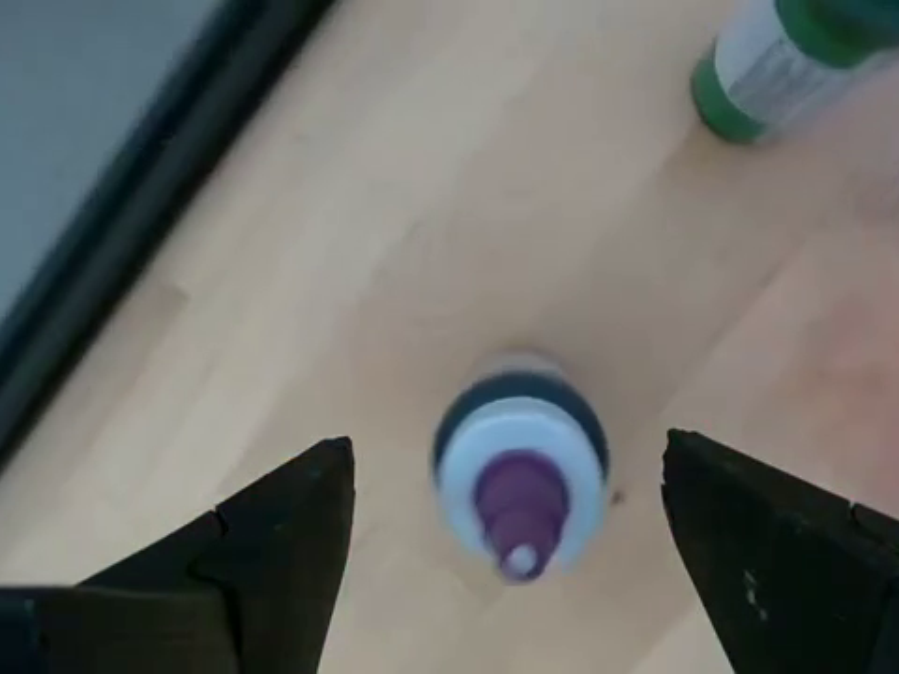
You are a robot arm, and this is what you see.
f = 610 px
(1) Does the green-capped bottle appear on the left or right relative to the tool tip? Return JSON.
Solution: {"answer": "right"}
(2) How far should the end effector advance along its axis to be level with the green-capped bottle? Answer in centimeters. Return JSON.
Solution: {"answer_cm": 4.7}
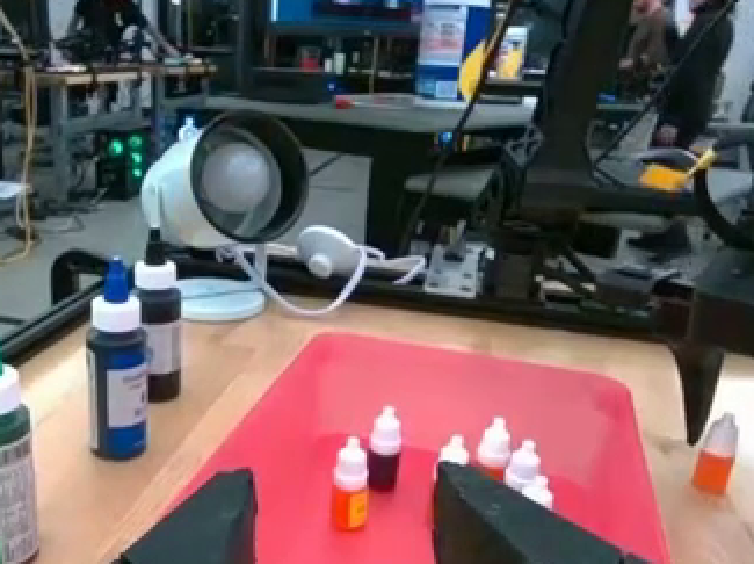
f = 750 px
(3) Does the small food coloring bottle near (718,451) appear on the left or right relative to the tool tip? Return JSON.
Solution: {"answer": "right"}
(4) How far should the end effector advance along its axis to be level with the small food coloring bottle near (718,451)? Answer in centimeters. Return JSON.
Solution: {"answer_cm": 30.3}
